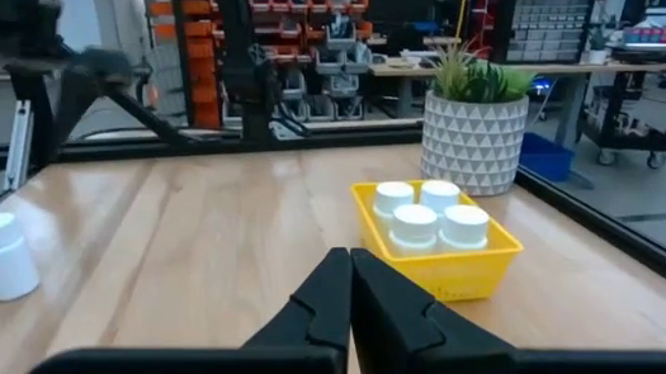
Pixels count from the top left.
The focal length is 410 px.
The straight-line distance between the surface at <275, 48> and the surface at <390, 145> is 1.52 metres.
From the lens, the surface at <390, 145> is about 0.76 metres away.
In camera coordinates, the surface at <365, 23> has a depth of 2.06 metres.
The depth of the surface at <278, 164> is 0.67 metres.
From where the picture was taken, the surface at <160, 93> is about 2.61 metres away.
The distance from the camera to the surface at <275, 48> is 2.08 metres.
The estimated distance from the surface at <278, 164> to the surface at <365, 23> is 1.62 metres.
